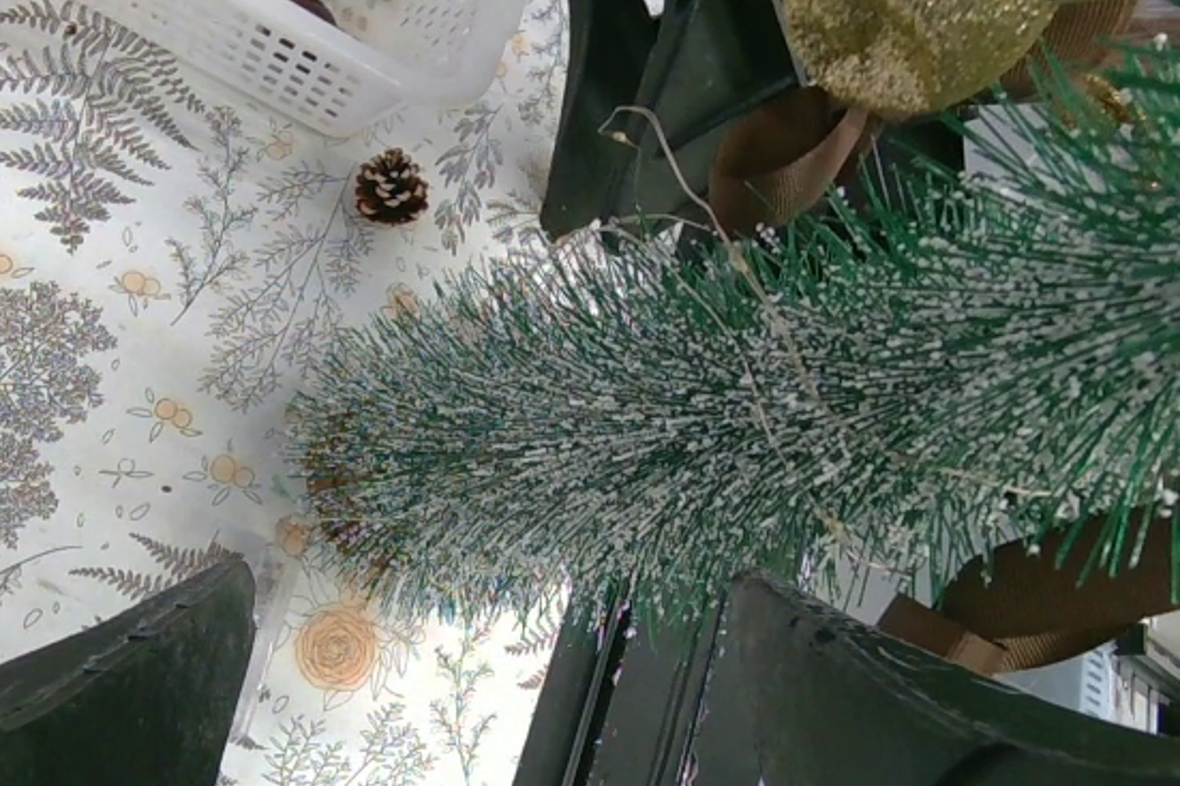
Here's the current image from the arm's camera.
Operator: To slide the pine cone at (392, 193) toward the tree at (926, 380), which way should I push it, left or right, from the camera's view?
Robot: Right
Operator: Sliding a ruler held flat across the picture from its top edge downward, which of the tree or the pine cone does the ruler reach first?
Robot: The pine cone
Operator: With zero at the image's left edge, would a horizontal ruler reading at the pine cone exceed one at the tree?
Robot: No
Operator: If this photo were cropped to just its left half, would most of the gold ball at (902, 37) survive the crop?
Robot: No
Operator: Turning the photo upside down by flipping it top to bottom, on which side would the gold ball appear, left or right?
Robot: Right
